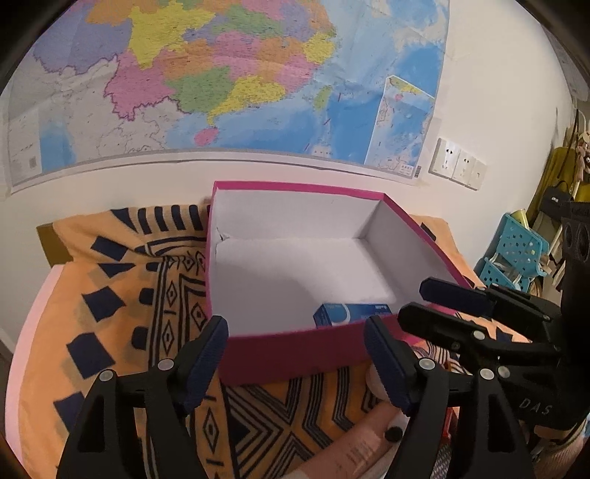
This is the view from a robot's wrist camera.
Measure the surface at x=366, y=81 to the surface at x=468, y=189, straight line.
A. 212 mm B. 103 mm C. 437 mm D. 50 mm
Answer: C. 437 mm
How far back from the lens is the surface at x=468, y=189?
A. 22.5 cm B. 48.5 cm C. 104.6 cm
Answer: B. 48.5 cm
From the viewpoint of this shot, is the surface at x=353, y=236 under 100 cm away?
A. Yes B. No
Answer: A. Yes
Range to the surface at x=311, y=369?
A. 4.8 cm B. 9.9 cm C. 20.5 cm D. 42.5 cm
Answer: C. 20.5 cm
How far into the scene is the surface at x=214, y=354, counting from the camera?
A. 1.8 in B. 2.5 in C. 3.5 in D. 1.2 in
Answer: C. 3.5 in
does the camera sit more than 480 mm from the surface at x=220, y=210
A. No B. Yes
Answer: A. No
